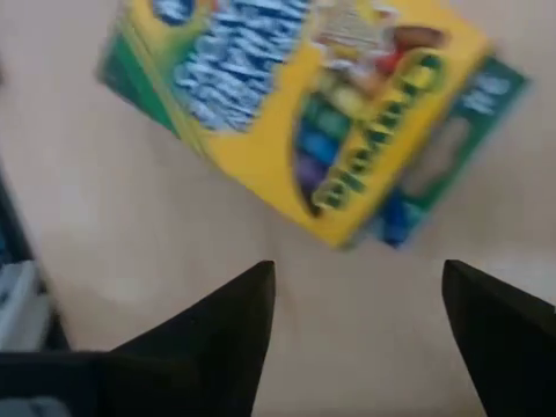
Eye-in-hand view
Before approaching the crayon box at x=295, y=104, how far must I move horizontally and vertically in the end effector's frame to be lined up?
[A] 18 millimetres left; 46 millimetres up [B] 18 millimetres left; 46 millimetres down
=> [A] 18 millimetres left; 46 millimetres up
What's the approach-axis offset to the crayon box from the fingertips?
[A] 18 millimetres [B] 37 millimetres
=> [A] 18 millimetres
